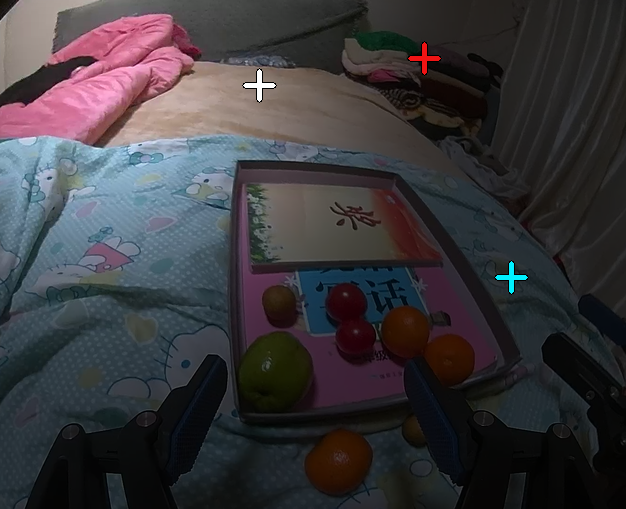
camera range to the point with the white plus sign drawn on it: 88 cm.
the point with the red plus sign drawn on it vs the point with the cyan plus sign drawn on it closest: The point with the cyan plus sign drawn on it.
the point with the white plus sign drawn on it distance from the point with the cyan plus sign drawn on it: 95 cm.
